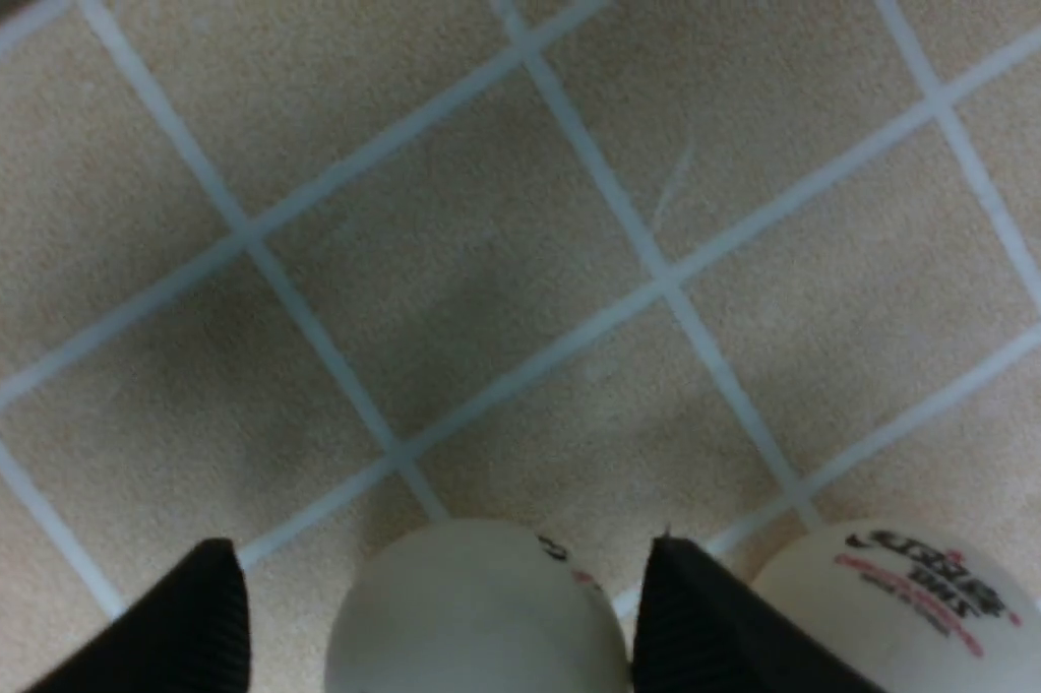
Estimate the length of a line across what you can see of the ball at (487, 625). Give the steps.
Real size ≈ 3.5 cm
Opposite edges: (333, 625), (618, 625)
Size in the image = 618 - 333 = 285 px
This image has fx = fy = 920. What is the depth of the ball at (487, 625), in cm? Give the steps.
Distance = focal length * real size / size in the image = 920 * 3.5 / 285 = 11.3 cm
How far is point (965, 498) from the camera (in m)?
0.145
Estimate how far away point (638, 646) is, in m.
0.117
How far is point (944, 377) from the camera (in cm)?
14.2
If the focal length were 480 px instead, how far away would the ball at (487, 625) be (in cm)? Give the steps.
Distance = focal length * real size / size in the image = 480 * 3.5 / 285 = 5.9 cm
